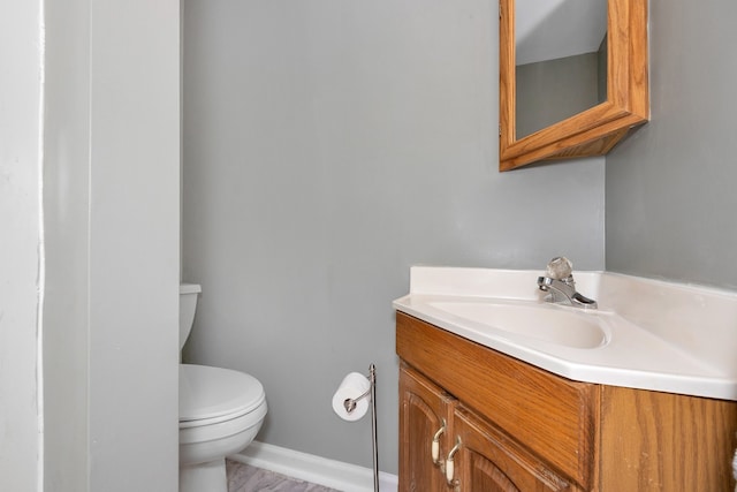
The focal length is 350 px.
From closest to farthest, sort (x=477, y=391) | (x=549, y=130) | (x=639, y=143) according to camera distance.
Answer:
(x=477, y=391) → (x=639, y=143) → (x=549, y=130)

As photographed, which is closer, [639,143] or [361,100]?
[639,143]

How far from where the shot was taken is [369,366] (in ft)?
4.39

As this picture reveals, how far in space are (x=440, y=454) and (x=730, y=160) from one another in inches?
29.9

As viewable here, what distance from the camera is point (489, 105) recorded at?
1.20 metres

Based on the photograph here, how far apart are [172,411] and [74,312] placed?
0.24 m

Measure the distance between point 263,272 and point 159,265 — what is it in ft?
3.04

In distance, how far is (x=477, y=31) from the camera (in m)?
1.21

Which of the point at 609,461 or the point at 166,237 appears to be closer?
the point at 609,461

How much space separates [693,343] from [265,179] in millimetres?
1421

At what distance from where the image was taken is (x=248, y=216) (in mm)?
1540

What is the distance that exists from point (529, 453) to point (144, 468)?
615 mm

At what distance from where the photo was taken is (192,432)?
3.17 ft

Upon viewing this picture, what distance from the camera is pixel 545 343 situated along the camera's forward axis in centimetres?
56

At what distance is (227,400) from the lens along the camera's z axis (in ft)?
3.48

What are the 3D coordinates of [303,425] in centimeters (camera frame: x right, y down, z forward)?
(-27, 73, 144)

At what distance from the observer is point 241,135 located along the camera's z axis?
155cm

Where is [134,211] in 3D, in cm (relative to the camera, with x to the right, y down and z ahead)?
(-37, -5, 56)

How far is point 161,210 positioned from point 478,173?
0.97 metres

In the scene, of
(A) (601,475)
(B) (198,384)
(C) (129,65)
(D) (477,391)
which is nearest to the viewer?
(A) (601,475)

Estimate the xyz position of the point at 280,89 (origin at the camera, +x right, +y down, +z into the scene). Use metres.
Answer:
(-0.37, -0.66, 1.48)

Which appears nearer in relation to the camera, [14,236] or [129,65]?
[14,236]

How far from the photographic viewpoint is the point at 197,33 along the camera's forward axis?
1.63 meters
